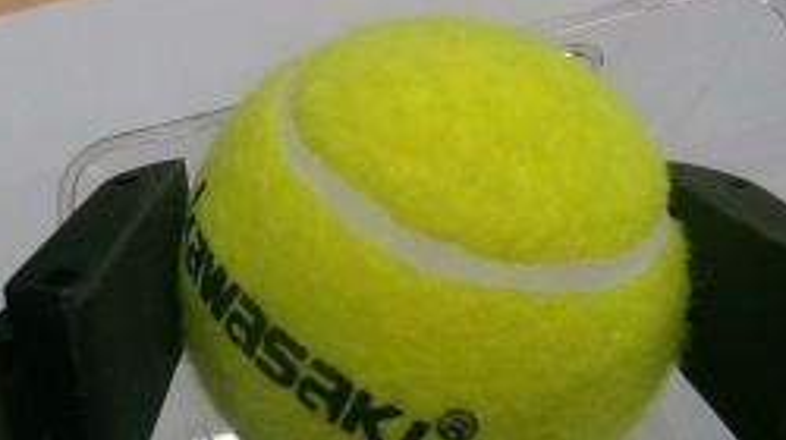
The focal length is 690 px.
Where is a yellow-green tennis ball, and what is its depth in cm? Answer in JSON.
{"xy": [435, 271], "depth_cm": 7.7}
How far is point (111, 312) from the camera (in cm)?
8.0
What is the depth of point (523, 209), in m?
0.080
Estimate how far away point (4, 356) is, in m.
0.078
